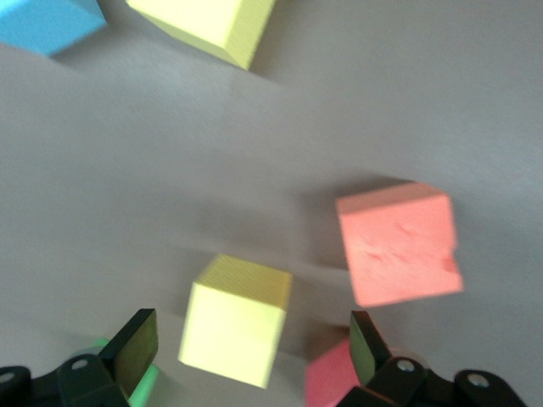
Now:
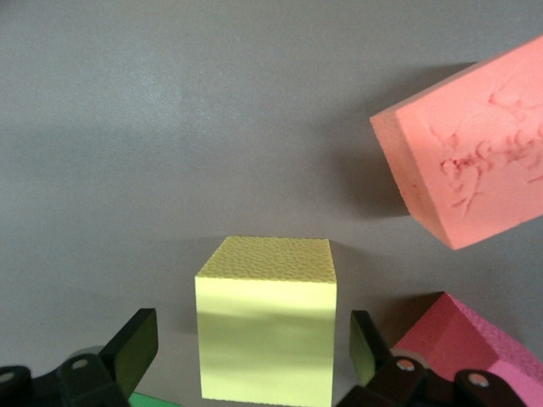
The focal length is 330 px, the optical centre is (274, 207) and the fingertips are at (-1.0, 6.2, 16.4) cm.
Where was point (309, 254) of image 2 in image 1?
[273, 283]
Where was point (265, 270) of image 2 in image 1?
[241, 289]
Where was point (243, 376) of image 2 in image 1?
[208, 352]
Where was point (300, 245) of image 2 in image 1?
[270, 274]
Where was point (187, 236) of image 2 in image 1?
[191, 247]
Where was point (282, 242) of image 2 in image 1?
[258, 268]
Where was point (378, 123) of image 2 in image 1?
[338, 208]
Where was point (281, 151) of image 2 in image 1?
[272, 207]
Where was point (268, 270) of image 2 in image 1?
[241, 289]
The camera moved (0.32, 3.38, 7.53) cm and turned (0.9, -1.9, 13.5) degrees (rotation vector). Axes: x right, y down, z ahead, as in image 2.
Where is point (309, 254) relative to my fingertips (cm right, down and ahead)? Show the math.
Match in image 1: (273, 283)
Lens distortion: small
With the camera's turn undone = (273, 283) rotated by (-0.9, 1.9, -13.5) degrees = (302, 285)
Disparity in y = 285 - 254 = 31 px
Pixels from centre = 285 - 207 = 78 px
Depth = (focal length × move down - pixels from centre × move ahead) / disparity = (330 × 3.38 - 78 × 7.53) / 31 = (1115.4 - 587.34) / 31 = 528.06 / 31 = 17.0 cm
Right of the camera = (x - centre x) × depth / focal length = (309 - 274) × 17.0 / 330 = 1.8 cm
Down from the camera = (y - centre y) × depth / focal length = (254 - 207) × 17.0 / 330 = 2.4 cm
Offset = (right, down, depth) - fingertips = (1.8, 2.4, 17.0) - (-1.0, 6.2, 16.4) = (2.8, -3.8, 0.6) cm
If I closed now, would that point be between the fingertips? no
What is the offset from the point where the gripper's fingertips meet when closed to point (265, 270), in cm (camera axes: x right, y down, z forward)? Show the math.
Match in image 1: (241, 289)
Lens distortion: small
With the camera's turn undone = (241, 289) rotated by (-0.9, 1.9, -13.5) degrees = (272, 299)
Disparity in y = 299 - 270 = 29 px
Pixels from centre = 299 - 207 = 92 px
Depth = (focal length × move down - pixels from centre × move ahead) / disparity = (330 × 3.38 - 92 × 7.53) / 29 = (1115.4 - 692.76) / 29 = 422.64 / 29 = 14.6 cm
Right of the camera = (x - centre x) × depth / focal length = (265 - 274) × 14.6 / 330 = -0.4 cm
Down from the camera = (y - centre y) × depth / focal length = (270 - 207) × 14.6 / 330 = 2.8 cm
Offset = (right, down, depth) - fingertips = (-0.4, 2.8, 14.6) - (-1.0, 6.2, 16.4) = (0.6, -3.4, -1.8) cm
If I closed now, would that point be between the fingertips? no
